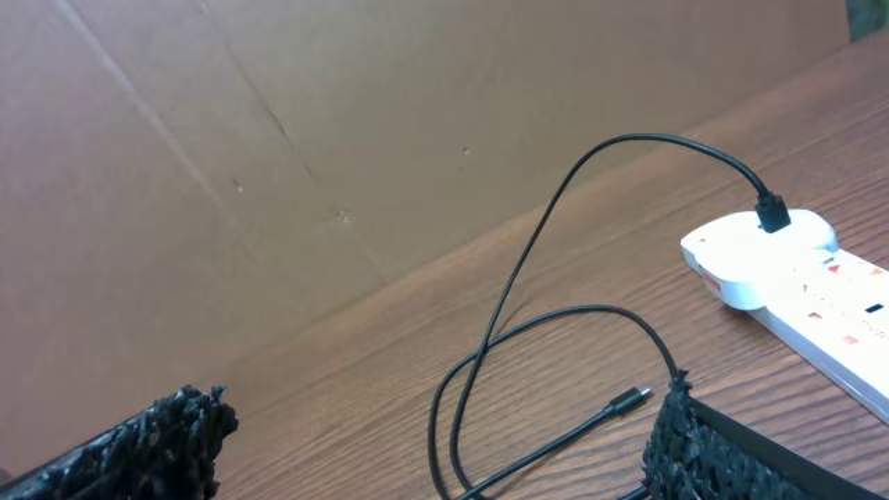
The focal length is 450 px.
Measure the sideways offset of the socket at x=799, y=285 from the jaws. Tell me briefly.
=> Looks like 214 mm right.
Along the gripper's forward direction, how far do the fingertips have left to the charger at x=745, y=256? Tell me briefly.
=> Around 179 mm forward.
i need the depth for the socket at x=799, y=285
Answer in a sentence.
=> I'd estimate 267 mm.
The charger at x=745, y=256 sideways from the fingers: how far? Answer in a sentence.
=> It comes to 187 mm right.
